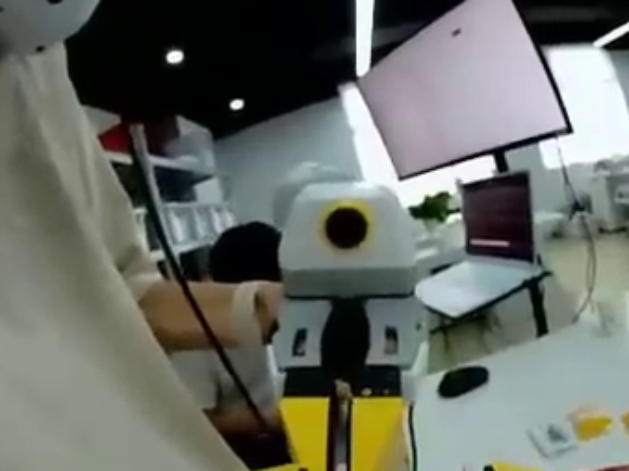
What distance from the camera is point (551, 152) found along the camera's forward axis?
4418mm

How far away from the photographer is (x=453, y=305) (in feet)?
2.77

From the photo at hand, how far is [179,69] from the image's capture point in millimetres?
3482

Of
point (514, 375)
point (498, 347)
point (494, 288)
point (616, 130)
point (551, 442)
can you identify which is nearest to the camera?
point (551, 442)

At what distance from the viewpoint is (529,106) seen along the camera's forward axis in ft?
2.26

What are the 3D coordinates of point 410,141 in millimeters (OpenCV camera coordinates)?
(262, -268, 1065)

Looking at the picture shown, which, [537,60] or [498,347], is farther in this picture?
[498,347]

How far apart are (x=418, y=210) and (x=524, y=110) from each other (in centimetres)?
227.6

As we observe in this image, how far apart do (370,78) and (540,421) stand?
3.265 feet

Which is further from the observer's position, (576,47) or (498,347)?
(576,47)

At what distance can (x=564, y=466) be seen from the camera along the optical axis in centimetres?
35.1

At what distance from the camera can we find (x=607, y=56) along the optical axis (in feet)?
13.24

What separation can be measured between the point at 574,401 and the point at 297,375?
0.52m

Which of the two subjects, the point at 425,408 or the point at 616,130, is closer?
the point at 425,408

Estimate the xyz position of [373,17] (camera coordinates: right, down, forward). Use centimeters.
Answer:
(47.3, -217.6, 344.9)

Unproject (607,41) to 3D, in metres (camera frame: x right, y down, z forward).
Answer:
(3.832, -2.940, 3.887)

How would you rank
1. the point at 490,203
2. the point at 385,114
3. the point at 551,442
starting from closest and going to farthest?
the point at 551,442, the point at 490,203, the point at 385,114

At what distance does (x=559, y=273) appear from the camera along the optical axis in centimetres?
319.3

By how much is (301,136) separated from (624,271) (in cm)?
390.5

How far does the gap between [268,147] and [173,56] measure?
2.46m

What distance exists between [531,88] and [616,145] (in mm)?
5060

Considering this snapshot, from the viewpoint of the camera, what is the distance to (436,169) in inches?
40.53

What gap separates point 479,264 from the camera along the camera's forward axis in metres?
1.05
